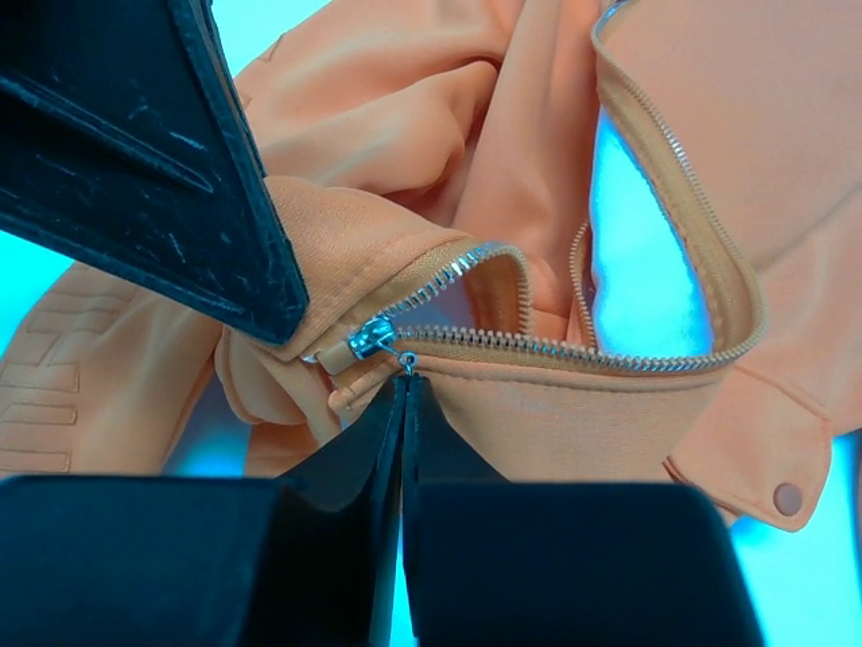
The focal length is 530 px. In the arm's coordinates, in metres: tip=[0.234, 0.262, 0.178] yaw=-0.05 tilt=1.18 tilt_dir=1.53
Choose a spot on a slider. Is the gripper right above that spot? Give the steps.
Slider: pixel (361, 341)
Where the gripper would land: (421, 433)
Gap right in the image ≈ -0.013 m
Gap up in the image ≈ 0.011 m
Image right, in the arm's axes = (cos(yaw), sin(yaw)) = (cos(-0.05), sin(-0.05)) = (0.999, -0.050)
Image up, in the arm's axes = (-sin(yaw), cos(yaw)) = (0.050, 0.999)
Move = gap right × image right + gap up × image up = -0.013 × (0.999, -0.050) + 0.011 × (0.050, 0.999) = (-0.012, 0.012) m
Goal = tip + move = (0.234, 0.262) + (-0.012, 0.012) = (0.222, 0.274) m
Distance to move = √((-0.012)² + 0.012²) = 0.017 m
Lined up (within 0.02 m)? 0.017 < 0.02, so yes
